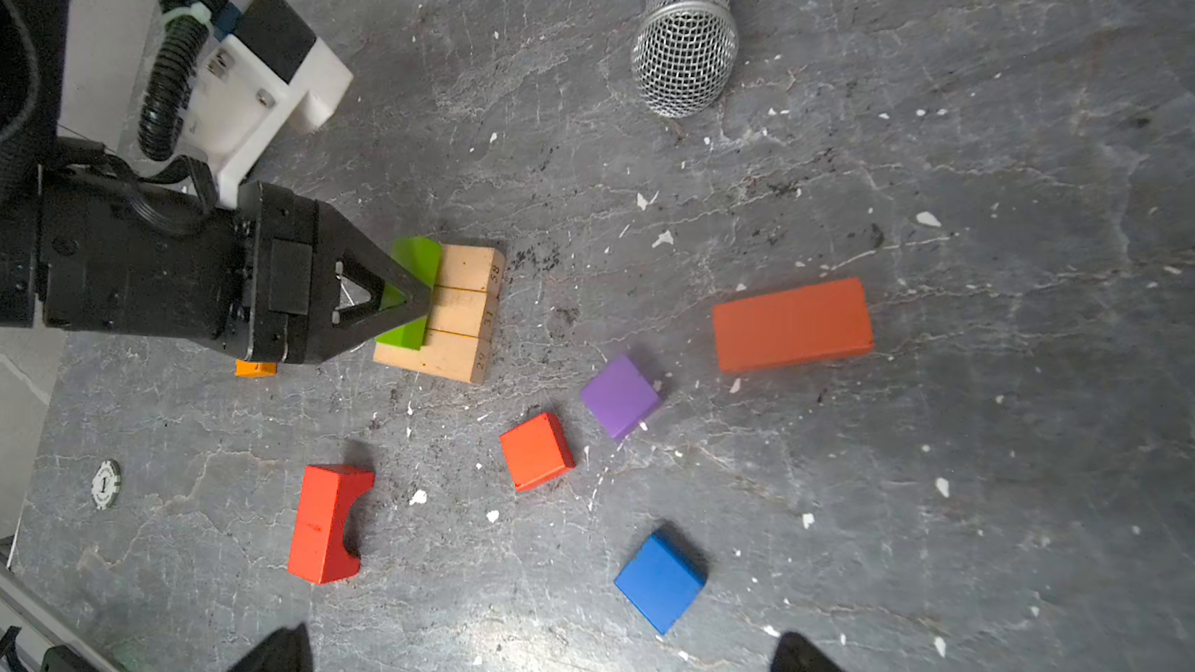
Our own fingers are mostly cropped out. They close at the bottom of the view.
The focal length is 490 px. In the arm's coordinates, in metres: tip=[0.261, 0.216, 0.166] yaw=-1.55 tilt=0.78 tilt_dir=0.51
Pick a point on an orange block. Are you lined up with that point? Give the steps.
Orange block: at (808, 323)
Where the gripper would land if lowered vertically: (665, 555)
Offset right in the image ~ 0.066 m
Offset up in the image ~ 0.092 m
Image right, in the arm's axes = (cos(yaw), sin(yaw)) = (cos(-1.55), sin(-1.55)) = (0.021, -1.000)
Image up, in the arm's axes = (-sin(yaw), cos(yaw)) = (1.000, 0.021)
Move = offset right * image right + offset up * image up = 0.066 * (0.021, -1.000) + 0.092 * (1.000, 0.021) = (0.093, -0.064) m
New position = tip + move = (0.261, 0.216) + (0.093, -0.064) = (0.354, 0.152) m
Distance to move = sqrt(0.093**2 + (-0.064)**2) = 0.113 m
Lined up (within 0.02 m)? 0.113 >= 0.02, so no
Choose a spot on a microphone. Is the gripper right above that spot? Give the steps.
Microphone: at (686, 35)
Where the gripper would land if lowered vertically: (665, 555)
Offset right in the image ~ 0.027 m
Offset up in the image ~ 0.213 m
Image right, in the arm's axes = (cos(yaw), sin(yaw)) = (cos(-1.55), sin(-1.55)) = (0.021, -1.000)
Image up, in the arm's axes = (-sin(yaw), cos(yaw)) = (1.000, 0.021)
Move = offset right * image right + offset up * image up = 0.027 * (0.021, -1.000) + 0.213 * (1.000, 0.021) = (0.214, -0.023) m
New position = tip + move = (0.261, 0.216) + (0.214, -0.023) = (0.475, 0.193) m
Distance to move = sqrt(0.214**2 + (-0.023)**2) = 0.215 m
Lined up (within 0.02 m)? 0.215 >= 0.02, so no
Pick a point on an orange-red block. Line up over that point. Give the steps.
Orange-red block: at (536, 447)
Where the gripper would land if lowered vertically: (665, 555)
Offset right in the image ~ -0.063 m
Offset up in the image ~ 0.046 m
Image right, in the arm's axes = (cos(yaw), sin(yaw)) = (cos(-1.55), sin(-1.55)) = (0.021, -1.000)
Image up, in the arm's axes = (-sin(yaw), cos(yaw)) = (1.000, 0.021)
Move = offset right * image right + offset up * image up = -0.063 * (0.021, -1.000) + 0.046 * (1.000, 0.021) = (0.045, 0.064) m
New position = tip + move = (0.261, 0.216) + (0.045, 0.064) = (0.306, 0.280) m
Distance to move = sqrt(0.045**2 + 0.064**2) = 0.078 m
Lined up to begin with (within 0.02 m)? 0.078 >= 0.02, so no
